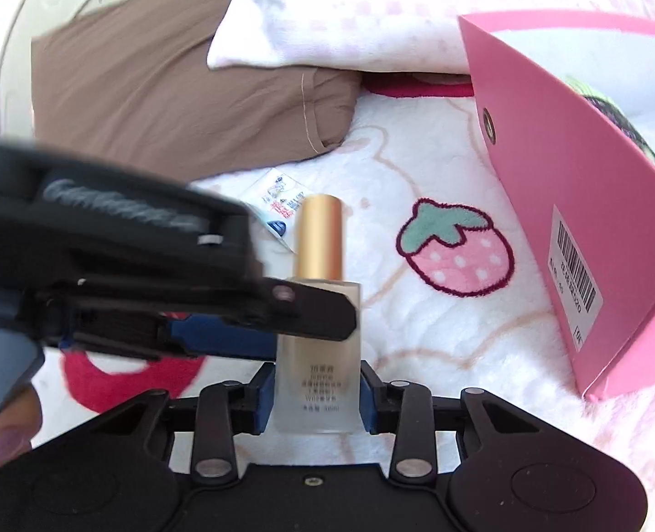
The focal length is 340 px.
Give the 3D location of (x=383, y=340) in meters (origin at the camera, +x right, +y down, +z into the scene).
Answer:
(0.028, 0.037, 0.167)

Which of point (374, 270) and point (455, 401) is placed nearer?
point (455, 401)

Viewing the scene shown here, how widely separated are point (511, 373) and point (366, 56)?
10.77 inches

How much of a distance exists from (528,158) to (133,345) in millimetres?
196

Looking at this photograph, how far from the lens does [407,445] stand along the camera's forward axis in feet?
0.204

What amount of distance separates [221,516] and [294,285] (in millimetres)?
76

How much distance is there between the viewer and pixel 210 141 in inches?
12.54

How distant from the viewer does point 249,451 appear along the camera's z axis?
147 mm

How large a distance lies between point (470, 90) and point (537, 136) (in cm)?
21.0

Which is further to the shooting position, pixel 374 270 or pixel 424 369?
pixel 374 270

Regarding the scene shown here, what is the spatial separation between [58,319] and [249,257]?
0.071 metres

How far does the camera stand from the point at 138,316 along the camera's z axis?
130mm

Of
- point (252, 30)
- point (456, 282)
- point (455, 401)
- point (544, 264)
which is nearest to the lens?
point (455, 401)

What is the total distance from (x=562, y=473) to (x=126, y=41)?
1.828ft

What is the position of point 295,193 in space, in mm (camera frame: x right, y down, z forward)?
(-24, -54, 249)

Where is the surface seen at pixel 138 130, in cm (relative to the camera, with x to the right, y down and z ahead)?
(-23.0, -17.3, 35.1)

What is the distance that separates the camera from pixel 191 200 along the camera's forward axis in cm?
6.7

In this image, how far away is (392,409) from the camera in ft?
0.294

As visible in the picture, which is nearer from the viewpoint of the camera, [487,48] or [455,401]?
[455,401]

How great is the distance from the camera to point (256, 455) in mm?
145

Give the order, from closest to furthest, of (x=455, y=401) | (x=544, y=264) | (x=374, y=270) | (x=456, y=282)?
(x=455, y=401) → (x=544, y=264) → (x=456, y=282) → (x=374, y=270)

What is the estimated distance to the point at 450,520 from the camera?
1.64 inches

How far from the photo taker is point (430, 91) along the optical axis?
29.9 cm
